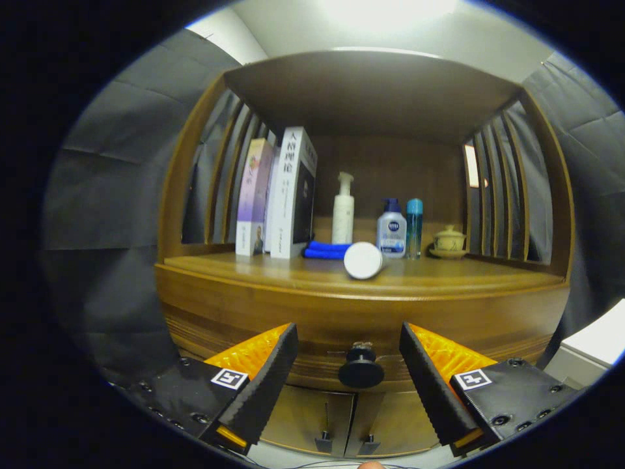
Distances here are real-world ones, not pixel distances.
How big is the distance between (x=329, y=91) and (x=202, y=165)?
737 millimetres

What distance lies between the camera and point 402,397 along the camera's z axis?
151 millimetres

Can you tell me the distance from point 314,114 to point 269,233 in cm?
34.9

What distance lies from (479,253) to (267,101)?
0.634 meters

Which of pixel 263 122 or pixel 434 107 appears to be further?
pixel 263 122

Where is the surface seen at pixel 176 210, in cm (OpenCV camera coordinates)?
(-19.9, -4.1, 26.2)

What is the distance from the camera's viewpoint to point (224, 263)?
0.885 feet

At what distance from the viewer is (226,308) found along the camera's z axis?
204 mm

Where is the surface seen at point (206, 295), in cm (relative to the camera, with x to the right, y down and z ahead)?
(-12.4, 7.5, 21.1)

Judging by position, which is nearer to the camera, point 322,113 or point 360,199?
point 322,113

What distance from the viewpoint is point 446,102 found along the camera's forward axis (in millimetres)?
298

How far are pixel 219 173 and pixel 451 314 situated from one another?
0.419 metres

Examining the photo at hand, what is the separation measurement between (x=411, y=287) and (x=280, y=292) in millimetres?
122

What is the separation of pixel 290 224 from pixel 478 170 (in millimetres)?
455

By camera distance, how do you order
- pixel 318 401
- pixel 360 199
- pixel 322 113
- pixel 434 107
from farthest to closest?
pixel 360 199 > pixel 322 113 > pixel 434 107 > pixel 318 401

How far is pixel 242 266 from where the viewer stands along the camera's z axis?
0.854ft

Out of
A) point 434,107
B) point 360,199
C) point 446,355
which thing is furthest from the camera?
point 360,199

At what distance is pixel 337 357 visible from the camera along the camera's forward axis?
0.173 metres

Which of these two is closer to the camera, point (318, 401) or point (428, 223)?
point (318, 401)

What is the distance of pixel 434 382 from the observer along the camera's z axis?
60 millimetres

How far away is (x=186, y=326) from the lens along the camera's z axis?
0.726 ft

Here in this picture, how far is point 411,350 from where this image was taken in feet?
0.344

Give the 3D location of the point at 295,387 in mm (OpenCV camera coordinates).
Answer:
(-30, 188, 174)
